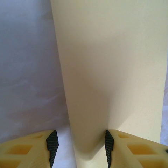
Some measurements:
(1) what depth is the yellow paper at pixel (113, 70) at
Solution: 9.7 cm.
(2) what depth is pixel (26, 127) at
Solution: 8.2 cm.
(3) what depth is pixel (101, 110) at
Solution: 10.2 cm.
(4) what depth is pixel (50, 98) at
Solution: 8.3 cm.
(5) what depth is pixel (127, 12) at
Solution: 8.9 cm.
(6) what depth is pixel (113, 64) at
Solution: 9.5 cm.
